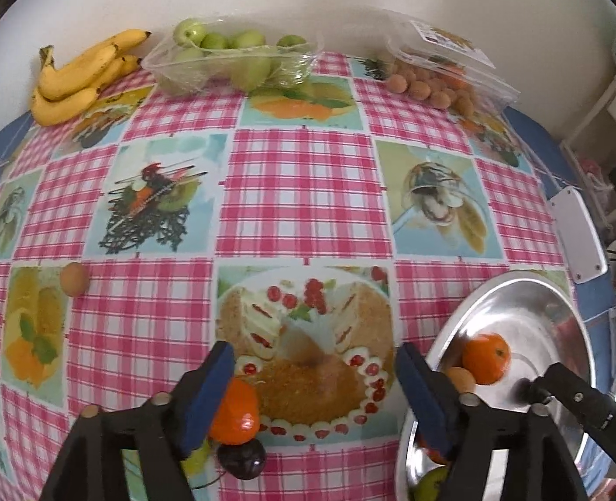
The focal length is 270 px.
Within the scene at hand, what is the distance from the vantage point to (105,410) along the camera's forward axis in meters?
0.120

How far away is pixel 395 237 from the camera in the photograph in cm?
19.4

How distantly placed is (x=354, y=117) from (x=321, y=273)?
16.6cm

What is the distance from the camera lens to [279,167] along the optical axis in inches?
8.23

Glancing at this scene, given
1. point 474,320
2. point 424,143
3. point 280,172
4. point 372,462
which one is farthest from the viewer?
point 424,143

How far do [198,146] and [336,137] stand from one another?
0.123 metres

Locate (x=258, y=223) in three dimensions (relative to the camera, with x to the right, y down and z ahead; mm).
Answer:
(-35, -19, 188)

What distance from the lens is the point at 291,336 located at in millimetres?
159

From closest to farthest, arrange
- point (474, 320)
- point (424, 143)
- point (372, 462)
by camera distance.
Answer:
1. point (372, 462)
2. point (474, 320)
3. point (424, 143)

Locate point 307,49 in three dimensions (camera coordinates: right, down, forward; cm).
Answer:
(-0.1, -19.8, 21.0)

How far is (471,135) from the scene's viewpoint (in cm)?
26.4

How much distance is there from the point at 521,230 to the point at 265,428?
0.972ft

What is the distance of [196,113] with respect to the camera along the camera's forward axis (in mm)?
231

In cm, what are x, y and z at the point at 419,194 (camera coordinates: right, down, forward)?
(9.6, -4.9, 21.4)

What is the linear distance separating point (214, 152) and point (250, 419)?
0.201m

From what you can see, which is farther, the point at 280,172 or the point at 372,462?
the point at 280,172

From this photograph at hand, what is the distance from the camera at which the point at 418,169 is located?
0.226m

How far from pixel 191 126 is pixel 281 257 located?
16.3cm

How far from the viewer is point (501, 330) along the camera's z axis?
0.169m

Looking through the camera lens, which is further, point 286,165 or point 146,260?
point 286,165

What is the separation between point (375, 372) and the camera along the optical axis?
15.4cm

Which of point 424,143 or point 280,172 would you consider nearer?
point 280,172

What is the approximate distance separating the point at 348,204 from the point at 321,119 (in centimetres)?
10.0
